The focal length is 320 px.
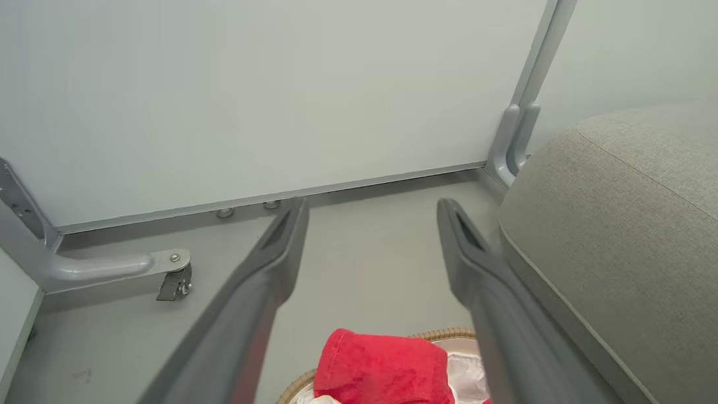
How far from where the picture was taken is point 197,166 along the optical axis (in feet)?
1.91

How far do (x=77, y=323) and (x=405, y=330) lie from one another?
55.5cm

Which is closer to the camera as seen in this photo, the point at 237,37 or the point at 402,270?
the point at 237,37

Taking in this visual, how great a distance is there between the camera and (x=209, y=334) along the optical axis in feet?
0.20

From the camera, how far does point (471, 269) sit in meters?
0.08

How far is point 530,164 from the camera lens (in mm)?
530

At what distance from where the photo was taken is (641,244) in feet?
1.22

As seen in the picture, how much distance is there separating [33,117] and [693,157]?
90.3cm

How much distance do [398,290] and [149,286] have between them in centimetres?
46.0

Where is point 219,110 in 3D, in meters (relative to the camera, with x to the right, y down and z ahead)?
(-0.234, -0.154, 0.530)

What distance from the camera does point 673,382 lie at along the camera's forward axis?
1.158ft

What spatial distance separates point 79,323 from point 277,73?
53.5 cm

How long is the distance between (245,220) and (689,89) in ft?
4.59

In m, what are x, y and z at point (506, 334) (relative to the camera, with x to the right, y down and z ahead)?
(0.029, 0.026, 0.063)

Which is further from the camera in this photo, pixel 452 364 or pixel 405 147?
pixel 405 147

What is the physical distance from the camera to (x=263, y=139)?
1.936 feet

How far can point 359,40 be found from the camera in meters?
0.53

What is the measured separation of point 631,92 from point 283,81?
0.97 meters

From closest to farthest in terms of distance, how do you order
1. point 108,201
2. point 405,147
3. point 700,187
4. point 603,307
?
point 700,187 → point 603,307 → point 108,201 → point 405,147

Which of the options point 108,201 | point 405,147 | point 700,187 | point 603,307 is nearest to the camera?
point 700,187

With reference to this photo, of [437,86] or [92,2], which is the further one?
[437,86]

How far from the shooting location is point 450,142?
2.489ft

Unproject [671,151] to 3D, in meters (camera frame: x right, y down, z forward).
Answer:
(0.406, -0.065, 0.388)
